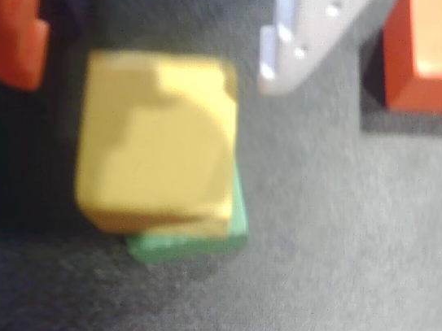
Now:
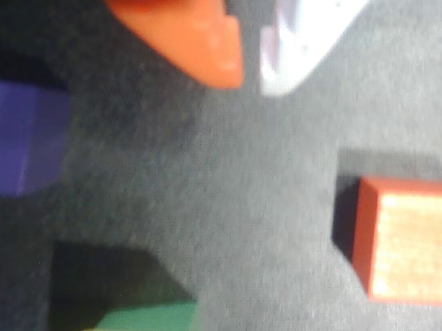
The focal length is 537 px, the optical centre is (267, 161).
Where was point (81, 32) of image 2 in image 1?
out of view
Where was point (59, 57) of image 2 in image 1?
out of view
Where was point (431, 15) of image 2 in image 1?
out of view
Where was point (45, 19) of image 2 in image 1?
out of view
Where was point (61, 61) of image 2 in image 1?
out of view
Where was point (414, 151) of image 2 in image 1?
out of view
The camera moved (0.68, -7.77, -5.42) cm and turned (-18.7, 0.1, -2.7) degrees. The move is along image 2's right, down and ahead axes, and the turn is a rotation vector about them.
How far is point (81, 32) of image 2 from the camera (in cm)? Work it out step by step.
Same point in image 1: out of view, so can't triangulate
Estimated depth: about 13.9 cm
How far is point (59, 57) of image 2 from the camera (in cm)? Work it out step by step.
Same point in image 1: out of view, so can't triangulate
Estimated depth: about 13.9 cm
